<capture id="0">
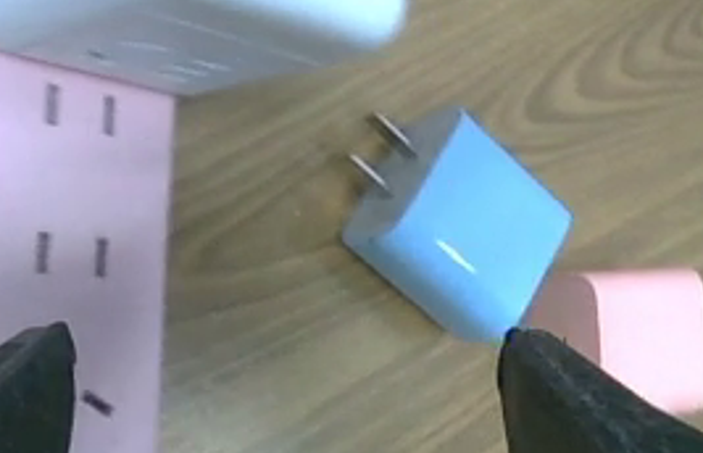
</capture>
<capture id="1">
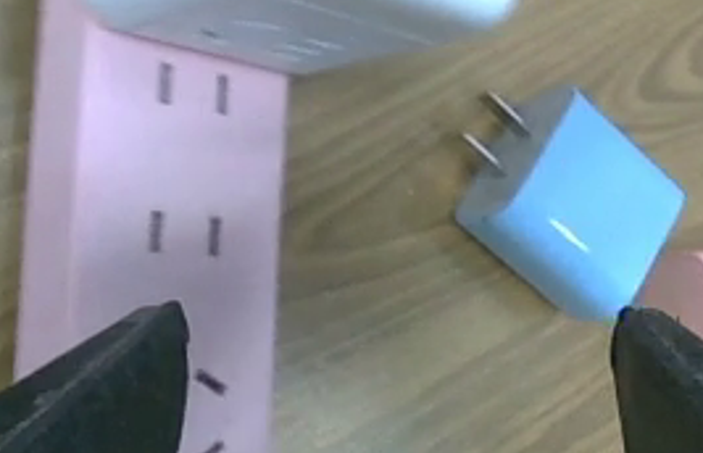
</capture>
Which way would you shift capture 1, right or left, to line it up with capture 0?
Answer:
left
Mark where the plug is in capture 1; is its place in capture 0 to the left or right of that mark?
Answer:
left
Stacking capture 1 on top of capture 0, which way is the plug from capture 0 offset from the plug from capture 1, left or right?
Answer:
left
